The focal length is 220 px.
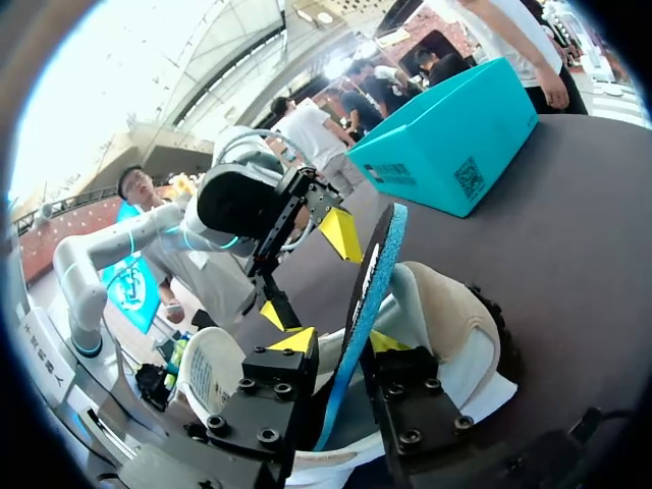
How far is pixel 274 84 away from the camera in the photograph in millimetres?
4638

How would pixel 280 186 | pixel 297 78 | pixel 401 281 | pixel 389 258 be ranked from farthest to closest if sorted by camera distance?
pixel 297 78 > pixel 280 186 > pixel 401 281 > pixel 389 258

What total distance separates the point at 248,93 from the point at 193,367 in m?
6.849

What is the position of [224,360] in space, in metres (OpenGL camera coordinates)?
(-0.078, -0.073, -0.115)

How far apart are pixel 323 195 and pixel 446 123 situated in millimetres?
176

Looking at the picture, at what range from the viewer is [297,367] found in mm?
71

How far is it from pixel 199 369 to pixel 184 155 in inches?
259.78

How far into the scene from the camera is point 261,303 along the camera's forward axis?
0.199 m

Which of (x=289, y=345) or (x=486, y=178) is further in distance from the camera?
(x=486, y=178)

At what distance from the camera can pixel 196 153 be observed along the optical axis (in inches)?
184.44

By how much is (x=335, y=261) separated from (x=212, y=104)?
6413 mm

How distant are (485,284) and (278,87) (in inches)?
276.65

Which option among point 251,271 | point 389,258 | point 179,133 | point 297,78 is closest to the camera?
point 389,258

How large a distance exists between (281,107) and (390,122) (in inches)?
68.72

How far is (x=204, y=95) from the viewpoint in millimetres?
3616

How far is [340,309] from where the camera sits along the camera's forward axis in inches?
12.76

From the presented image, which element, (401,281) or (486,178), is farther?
(486,178)

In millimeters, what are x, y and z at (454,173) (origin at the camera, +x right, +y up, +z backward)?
(138, 93, -222)

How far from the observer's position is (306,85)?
515.2 centimetres

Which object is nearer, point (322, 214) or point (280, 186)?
point (322, 214)

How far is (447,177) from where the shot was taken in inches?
8.85

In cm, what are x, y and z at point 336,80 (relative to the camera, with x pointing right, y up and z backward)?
(-13.7, 525.4, -511.9)

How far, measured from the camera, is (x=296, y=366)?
0.071 metres
